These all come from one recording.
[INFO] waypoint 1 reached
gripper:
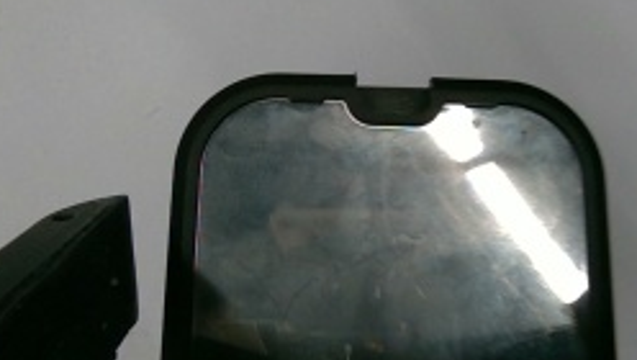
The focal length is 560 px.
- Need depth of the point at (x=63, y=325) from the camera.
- 7.4 cm
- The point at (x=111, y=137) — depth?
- 18.8 cm
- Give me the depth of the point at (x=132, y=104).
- 19.0 cm
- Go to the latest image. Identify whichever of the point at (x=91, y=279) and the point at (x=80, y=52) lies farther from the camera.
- the point at (x=80, y=52)
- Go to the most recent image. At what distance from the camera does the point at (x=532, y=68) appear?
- 19.2 cm
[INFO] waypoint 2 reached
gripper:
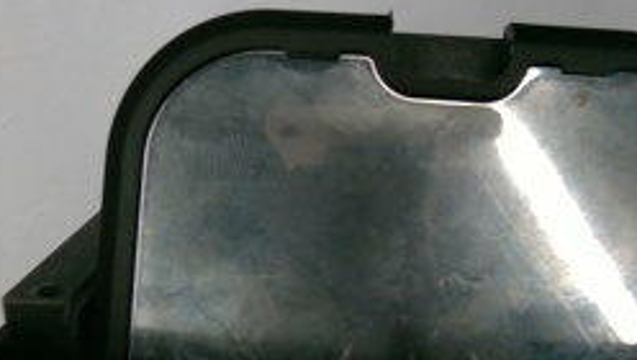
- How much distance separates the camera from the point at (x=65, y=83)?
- 17.9 cm
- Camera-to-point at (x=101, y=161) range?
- 17.5 cm
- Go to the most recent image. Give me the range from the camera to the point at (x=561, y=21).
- 16.9 cm
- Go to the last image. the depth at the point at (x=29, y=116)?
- 17.9 cm
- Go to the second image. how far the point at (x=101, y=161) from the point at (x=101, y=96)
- 2.0 cm
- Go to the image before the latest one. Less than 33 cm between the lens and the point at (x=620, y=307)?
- yes
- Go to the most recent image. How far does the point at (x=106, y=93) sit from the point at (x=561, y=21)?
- 14.4 cm
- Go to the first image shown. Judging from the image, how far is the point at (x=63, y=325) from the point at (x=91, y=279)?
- 0.8 cm
